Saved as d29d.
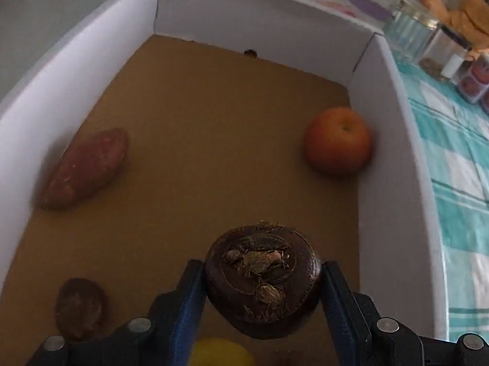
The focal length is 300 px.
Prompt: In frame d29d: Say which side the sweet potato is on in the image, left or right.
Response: left

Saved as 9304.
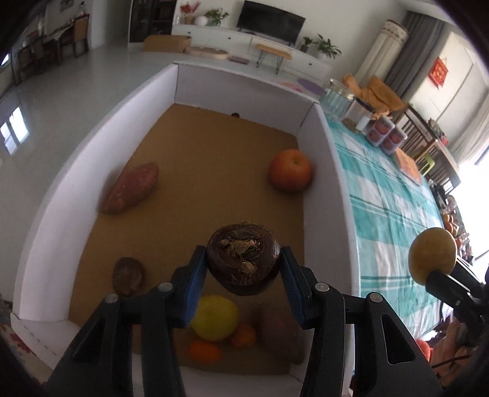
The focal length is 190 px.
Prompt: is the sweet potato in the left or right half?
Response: left

